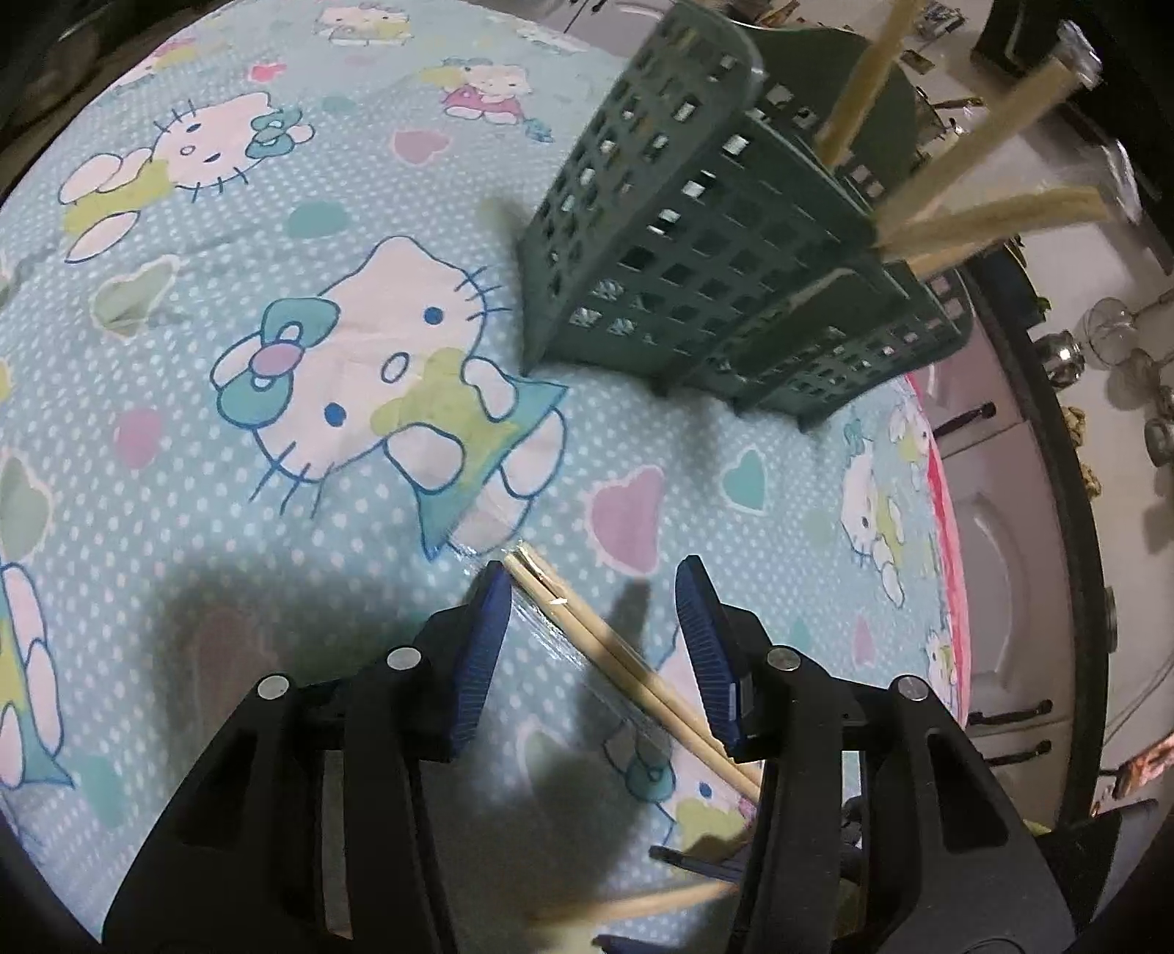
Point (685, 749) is 0 millimetres above the tabletop.
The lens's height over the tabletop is 116 millimetres.
